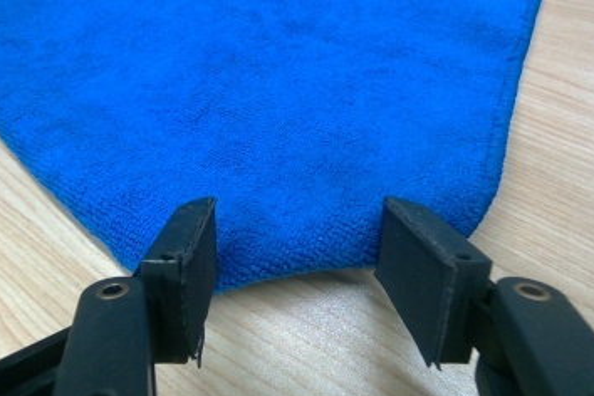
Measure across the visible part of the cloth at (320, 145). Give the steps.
Physical span ≈ 20.6 cm
Opposite edges: (7, 145), (505, 145)
Span in pixels = 505 − 7 = 498 px
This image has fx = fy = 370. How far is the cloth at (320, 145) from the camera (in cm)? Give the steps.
Distance from the camera = focal length × physical span ÷ span in pixels = 370 × 20.6 ÷ 498 = 15.3 cm
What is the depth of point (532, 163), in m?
0.13
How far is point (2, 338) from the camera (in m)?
0.12
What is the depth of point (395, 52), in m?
0.16
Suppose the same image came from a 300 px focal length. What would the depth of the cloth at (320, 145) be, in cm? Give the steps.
Distance from the camera = focal length × physical span ÷ span in pixels = 300 × 20.6 ÷ 498 = 12.4 cm
